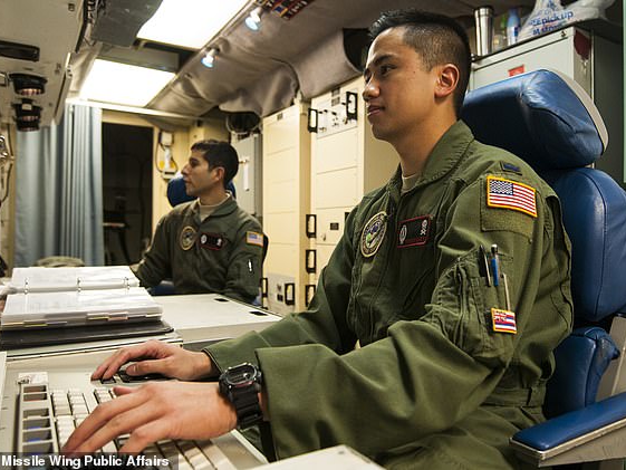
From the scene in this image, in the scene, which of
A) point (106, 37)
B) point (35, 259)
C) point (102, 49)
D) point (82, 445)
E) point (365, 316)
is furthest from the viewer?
point (35, 259)

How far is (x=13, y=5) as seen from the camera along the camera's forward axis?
1.26 meters

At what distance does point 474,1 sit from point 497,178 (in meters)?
2.02

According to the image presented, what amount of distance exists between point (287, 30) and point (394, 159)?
3.48 feet

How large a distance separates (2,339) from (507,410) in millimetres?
1026

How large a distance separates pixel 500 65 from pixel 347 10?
1.01 m

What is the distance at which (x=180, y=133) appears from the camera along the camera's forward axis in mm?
5378

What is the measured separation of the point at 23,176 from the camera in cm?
431

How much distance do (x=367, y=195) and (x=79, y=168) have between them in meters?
3.99

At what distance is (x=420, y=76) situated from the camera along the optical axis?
3.62ft

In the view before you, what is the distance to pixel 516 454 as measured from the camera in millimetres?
832

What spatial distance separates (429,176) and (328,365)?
498mm

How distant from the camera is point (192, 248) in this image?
2453 mm

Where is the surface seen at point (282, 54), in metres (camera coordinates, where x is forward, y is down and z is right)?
(3.47, -1.29, -0.22)

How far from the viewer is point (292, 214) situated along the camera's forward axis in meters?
3.73

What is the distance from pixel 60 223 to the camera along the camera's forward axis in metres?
4.44

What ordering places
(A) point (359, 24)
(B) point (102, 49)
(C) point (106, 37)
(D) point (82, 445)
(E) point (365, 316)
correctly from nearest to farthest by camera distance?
1. (D) point (82, 445)
2. (E) point (365, 316)
3. (C) point (106, 37)
4. (A) point (359, 24)
5. (B) point (102, 49)

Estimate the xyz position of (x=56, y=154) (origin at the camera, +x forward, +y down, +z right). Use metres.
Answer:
(4.46, -0.74, -2.37)

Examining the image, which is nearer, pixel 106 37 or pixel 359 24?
pixel 106 37

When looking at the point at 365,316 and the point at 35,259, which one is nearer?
the point at 365,316

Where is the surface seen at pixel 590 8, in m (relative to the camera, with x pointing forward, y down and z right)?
(1.94, -0.89, 1.10)

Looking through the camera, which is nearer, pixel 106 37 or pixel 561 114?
pixel 561 114

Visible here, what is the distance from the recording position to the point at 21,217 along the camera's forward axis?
4.30 m
